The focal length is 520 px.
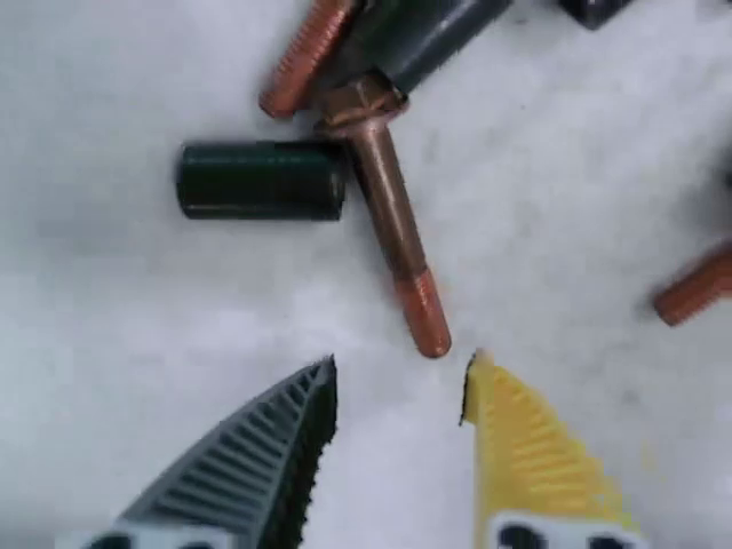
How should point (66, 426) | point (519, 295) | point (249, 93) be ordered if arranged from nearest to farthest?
point (249, 93)
point (519, 295)
point (66, 426)

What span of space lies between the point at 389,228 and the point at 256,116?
0.041 meters

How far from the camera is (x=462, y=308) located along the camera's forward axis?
14.1cm

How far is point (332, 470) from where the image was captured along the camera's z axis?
0.545 ft

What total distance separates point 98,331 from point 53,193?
4.0 centimetres

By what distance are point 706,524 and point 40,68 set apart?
23.7cm

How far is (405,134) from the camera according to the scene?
0.399 ft

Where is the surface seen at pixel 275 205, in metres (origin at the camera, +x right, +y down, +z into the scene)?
(-0.021, -0.015, 0.114)

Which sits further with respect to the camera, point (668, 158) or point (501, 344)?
point (501, 344)

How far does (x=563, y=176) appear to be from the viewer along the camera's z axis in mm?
125

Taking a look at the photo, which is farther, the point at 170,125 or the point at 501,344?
the point at 501,344

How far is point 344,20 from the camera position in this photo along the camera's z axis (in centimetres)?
10.5

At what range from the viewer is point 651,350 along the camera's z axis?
14.5cm

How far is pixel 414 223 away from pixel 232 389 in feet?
0.250

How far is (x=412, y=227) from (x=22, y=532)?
0.179 metres

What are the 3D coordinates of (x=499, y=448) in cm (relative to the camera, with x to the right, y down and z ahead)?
(2.5, 3.3, 9.9)

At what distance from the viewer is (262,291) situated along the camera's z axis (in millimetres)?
140

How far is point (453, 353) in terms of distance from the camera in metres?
0.147

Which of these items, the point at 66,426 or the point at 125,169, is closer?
the point at 125,169

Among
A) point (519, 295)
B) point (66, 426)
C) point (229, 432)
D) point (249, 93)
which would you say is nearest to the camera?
point (229, 432)

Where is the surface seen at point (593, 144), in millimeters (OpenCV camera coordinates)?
(53, -31, 122)

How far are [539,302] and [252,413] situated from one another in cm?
8.1

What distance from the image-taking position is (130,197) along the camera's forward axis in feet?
0.426
